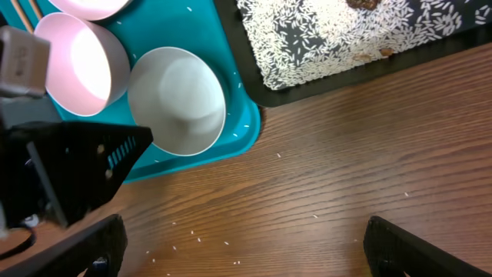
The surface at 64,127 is sixteen centimetres above the tabletop.
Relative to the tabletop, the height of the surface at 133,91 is four centimetres.
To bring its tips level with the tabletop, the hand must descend twenty-one centimetres.
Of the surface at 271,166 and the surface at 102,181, the surface at 271,166 is lower.
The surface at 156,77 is two centimetres above the tabletop.
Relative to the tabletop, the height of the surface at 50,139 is eighteen centimetres.
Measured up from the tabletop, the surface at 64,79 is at three centimetres.
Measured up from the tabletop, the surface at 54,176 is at eighteen centimetres.
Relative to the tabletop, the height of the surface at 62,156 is eighteen centimetres.
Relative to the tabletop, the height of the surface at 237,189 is zero centimetres.
